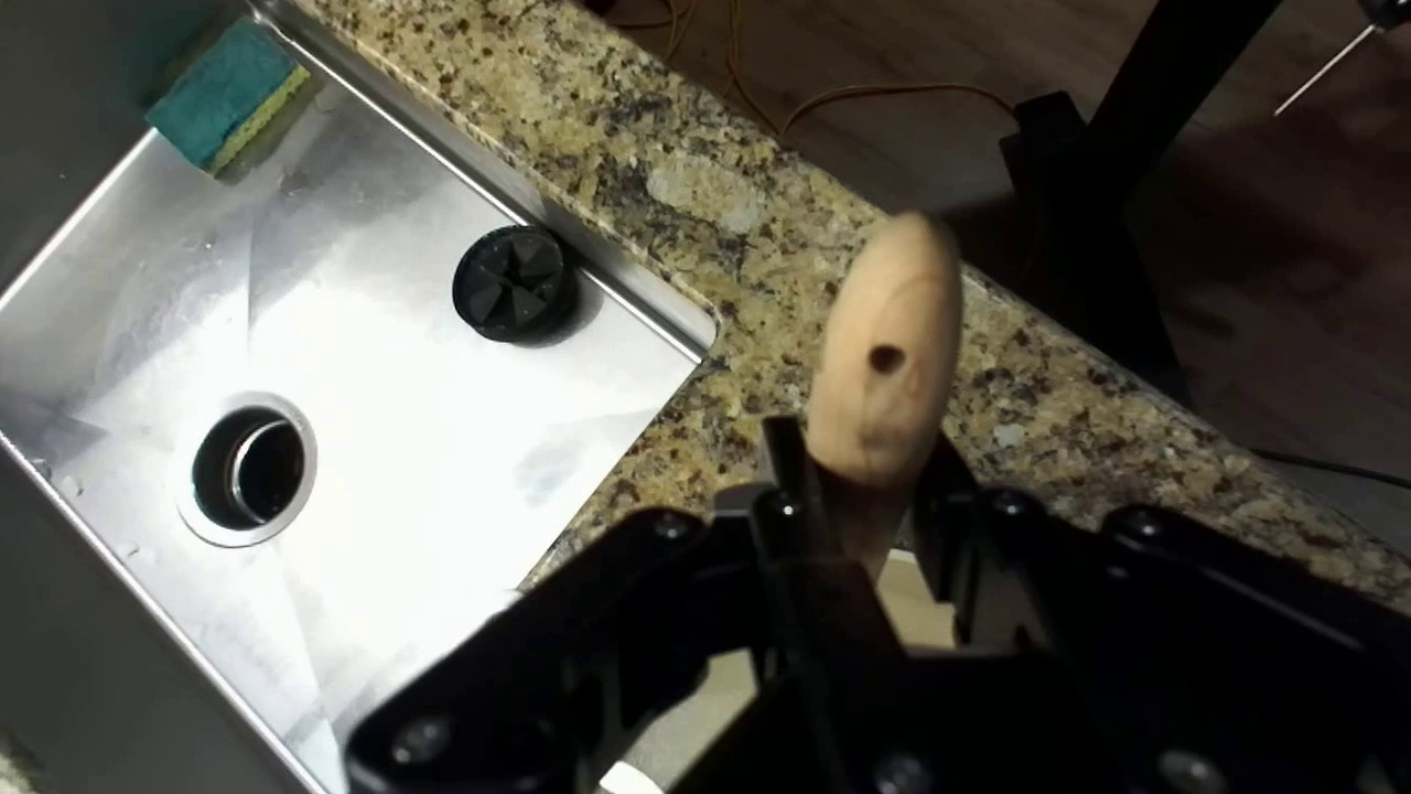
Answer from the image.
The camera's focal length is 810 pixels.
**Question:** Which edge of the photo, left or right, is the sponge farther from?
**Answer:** right

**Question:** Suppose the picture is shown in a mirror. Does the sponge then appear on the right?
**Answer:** yes

